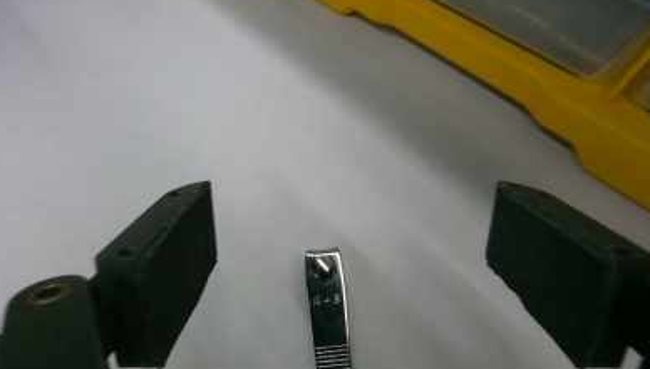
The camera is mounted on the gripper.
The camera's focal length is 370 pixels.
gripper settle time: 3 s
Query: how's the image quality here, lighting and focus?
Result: Dim, uneven lighting with a slightly soft, grainy look, but the main objects are still clear.
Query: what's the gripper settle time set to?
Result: 3 s
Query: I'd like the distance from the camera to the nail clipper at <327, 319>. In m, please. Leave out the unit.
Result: 0.109
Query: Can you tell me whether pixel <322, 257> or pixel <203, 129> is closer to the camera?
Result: pixel <322, 257>
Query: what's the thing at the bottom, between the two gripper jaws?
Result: a metal nail clipper
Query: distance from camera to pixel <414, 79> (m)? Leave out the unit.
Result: 0.174
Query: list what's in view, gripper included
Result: nail clipper, yellow case with clear panel, two dark gripper jaws, white surface
